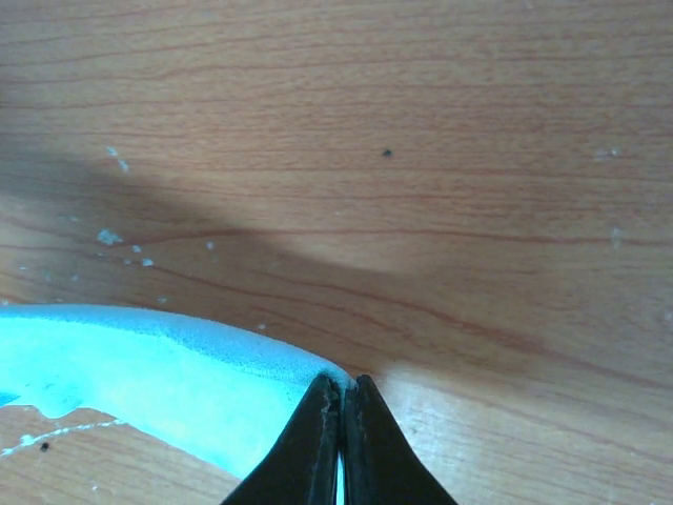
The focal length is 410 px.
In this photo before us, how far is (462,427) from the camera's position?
110 mm

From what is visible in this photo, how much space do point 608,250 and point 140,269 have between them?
0.432 feet

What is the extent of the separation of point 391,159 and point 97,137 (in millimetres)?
94

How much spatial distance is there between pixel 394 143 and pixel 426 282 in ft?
0.120

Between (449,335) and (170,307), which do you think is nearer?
(449,335)

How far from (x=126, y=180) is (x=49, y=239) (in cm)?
3.9

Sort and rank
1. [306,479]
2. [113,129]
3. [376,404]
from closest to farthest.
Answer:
[306,479] → [376,404] → [113,129]

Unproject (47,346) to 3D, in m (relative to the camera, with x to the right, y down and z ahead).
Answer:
(-0.088, 0.029, 0.125)

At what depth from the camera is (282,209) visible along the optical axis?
0.116 metres

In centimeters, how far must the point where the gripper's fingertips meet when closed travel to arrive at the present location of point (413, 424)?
3.1

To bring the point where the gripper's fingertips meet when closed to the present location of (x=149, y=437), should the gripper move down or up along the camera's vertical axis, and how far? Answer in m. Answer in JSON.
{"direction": "down", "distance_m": 0.031}

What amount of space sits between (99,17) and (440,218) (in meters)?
0.118

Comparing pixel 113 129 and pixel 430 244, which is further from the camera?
pixel 113 129

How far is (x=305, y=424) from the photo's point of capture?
0.224 feet

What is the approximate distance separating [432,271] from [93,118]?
11.5 cm

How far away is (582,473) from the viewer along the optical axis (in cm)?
10.3

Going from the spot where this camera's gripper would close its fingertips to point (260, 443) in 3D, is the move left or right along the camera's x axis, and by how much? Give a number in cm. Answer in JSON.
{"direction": "left", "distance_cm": 2.3}

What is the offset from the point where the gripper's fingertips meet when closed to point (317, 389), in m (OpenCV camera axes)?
(-0.005, -0.005, -0.013)

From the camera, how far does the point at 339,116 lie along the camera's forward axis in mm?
108

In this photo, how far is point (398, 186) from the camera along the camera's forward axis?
0.106m

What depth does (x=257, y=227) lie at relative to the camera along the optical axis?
118 mm

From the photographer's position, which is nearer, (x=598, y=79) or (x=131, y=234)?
(x=598, y=79)

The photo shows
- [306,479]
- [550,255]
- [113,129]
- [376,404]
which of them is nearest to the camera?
[306,479]

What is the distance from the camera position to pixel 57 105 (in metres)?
0.132

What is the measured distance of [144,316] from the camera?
4.26 inches

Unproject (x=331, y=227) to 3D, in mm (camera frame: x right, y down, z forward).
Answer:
(-1, -6, 112)

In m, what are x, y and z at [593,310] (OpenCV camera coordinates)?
(0.061, 0.014, 0.097)
